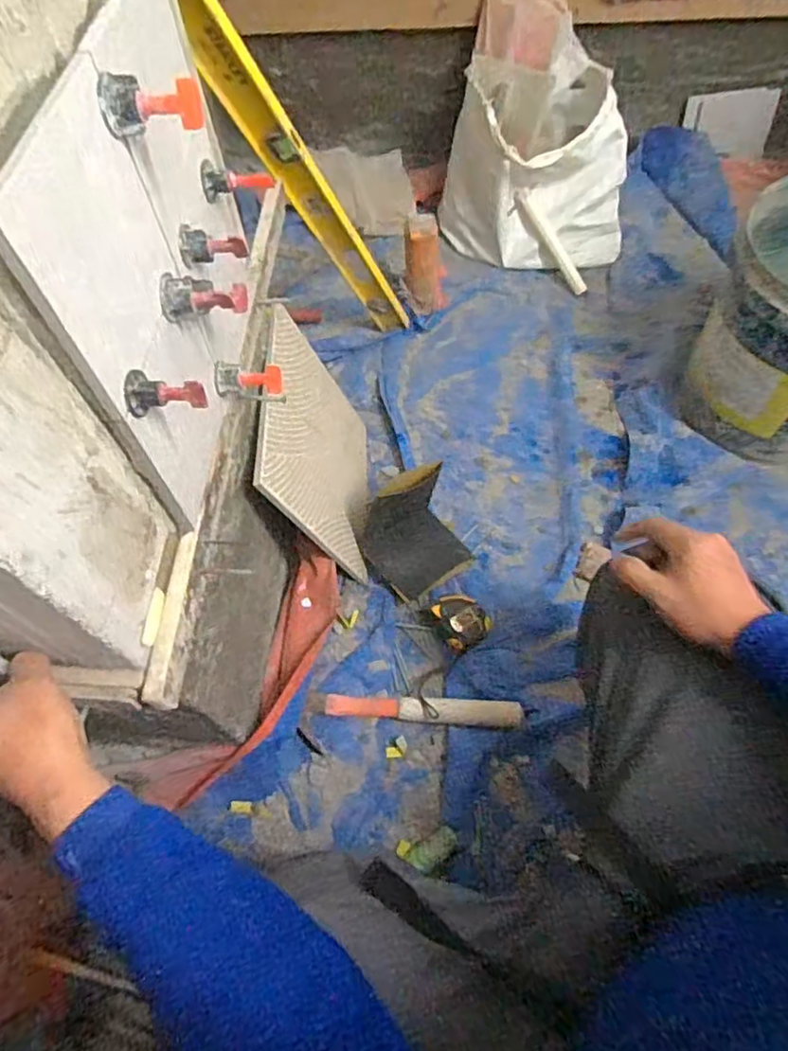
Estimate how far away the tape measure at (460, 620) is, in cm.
87.3
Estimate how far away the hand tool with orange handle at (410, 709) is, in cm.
81.9
